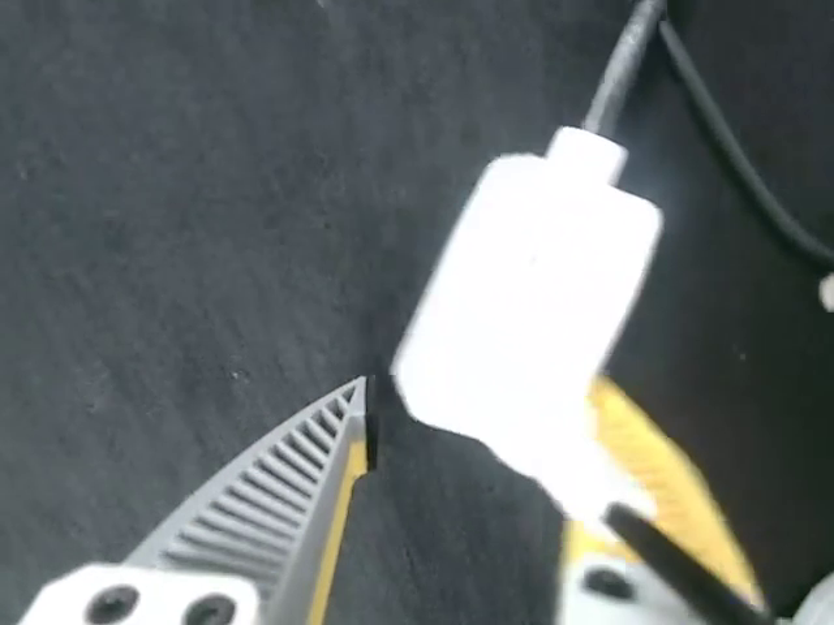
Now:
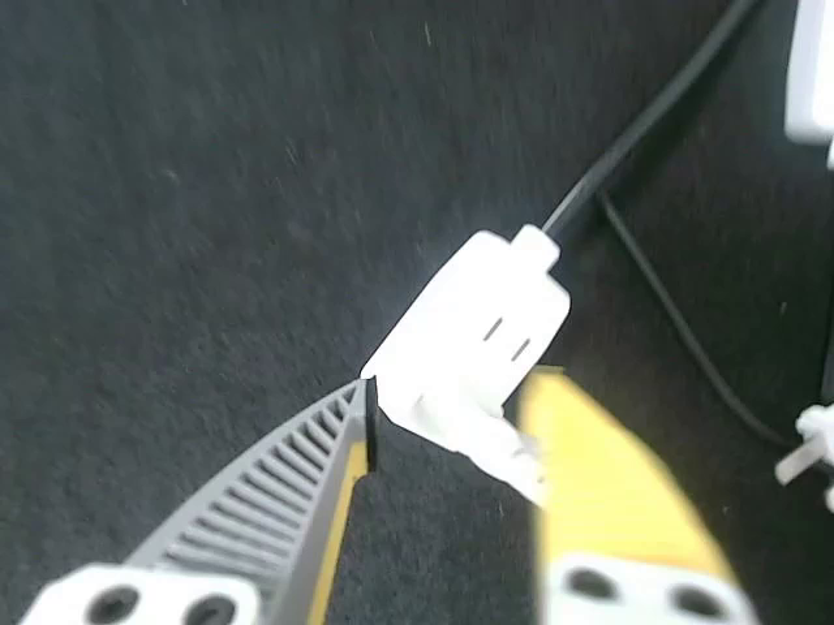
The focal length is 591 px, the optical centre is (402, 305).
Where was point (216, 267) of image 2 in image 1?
[45, 57]
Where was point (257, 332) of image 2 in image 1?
[110, 148]
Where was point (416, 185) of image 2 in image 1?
out of view
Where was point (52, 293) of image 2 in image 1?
out of view
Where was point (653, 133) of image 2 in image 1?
out of view
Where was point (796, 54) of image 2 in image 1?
out of view
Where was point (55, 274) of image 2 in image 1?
out of view
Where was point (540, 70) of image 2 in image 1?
out of view
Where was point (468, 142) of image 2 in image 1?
out of view
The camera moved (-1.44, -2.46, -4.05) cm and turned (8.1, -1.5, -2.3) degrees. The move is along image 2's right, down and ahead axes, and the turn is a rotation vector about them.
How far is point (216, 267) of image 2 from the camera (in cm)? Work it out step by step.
Match in image 1: (45, 57)
Lens distortion: small
With the camera's turn undone = (45, 57) rotated by (-8.1, 1.5, 2.3) degrees = (90, 140)
Disparity in y = 140 − 267 = -127 px
Pixels from centre = 140 − 305 = -165 px
Depth = (focal length × move down − pixels from centre × move ahead) / disparity = (591 × (-2.46) − (-165) × (-4.05)) / (-127) = (-1453.86 − 668.25) / (-127) = -2122.11 / (-127) = 16.7 cm
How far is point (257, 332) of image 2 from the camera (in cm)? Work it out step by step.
Match in image 1: (110, 148)
Lens distortion: small
With the camera's turn undone = (110, 148) rotated by (-8.1, 1.5, 2.3) degrees = (141, 225)
Disparity in x = 141 − 257 = -116 px
Pixels from centre = 141 − 402 = -261 px
Depth = (focal length × move right − pixels from centre × move ahead) / disparity = (591 × (-1.44) − (-261) × (-4.05)) / (-116) = (-851.04 − 1057.05) / (-116) = -1908.09 / (-116) = 16.4 cm
